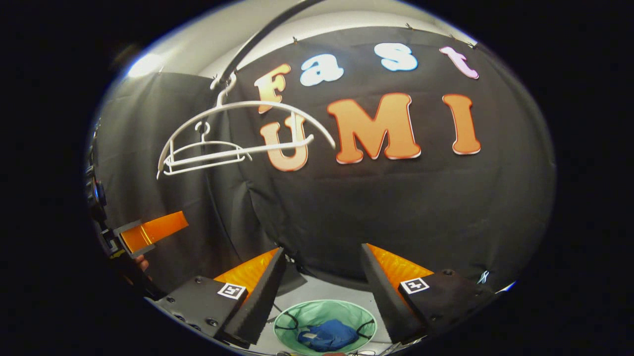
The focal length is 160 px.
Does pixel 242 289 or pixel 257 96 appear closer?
pixel 242 289

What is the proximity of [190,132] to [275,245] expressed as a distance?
99.0cm

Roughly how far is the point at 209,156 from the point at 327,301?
1034 millimetres

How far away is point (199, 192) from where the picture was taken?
61.5cm

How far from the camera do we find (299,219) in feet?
2.962

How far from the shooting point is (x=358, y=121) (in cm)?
61.0

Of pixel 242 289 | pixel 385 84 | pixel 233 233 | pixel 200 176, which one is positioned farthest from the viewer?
pixel 233 233

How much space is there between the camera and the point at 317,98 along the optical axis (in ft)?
2.142

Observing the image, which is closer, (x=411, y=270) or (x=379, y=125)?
(x=411, y=270)

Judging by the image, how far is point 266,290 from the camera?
0.256 ft

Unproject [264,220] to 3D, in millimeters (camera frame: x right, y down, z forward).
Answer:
(-364, 294, 972)

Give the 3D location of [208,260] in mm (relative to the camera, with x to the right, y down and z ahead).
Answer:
(-622, 503, 620)

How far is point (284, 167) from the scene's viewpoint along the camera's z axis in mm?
763

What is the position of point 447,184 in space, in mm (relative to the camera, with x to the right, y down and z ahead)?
(544, 12, 509)

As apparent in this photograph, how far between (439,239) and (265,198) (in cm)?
100.4

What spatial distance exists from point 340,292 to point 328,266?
26.5cm

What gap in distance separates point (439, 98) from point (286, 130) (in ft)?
2.406

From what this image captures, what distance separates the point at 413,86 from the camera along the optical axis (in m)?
0.471

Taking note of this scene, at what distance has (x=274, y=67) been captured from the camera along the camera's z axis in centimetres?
64.4

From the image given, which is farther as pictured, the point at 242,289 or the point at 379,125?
the point at 379,125

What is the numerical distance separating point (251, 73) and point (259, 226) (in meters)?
1.064

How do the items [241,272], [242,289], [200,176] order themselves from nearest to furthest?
[242,289]
[241,272]
[200,176]

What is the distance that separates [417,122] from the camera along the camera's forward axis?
0.514m
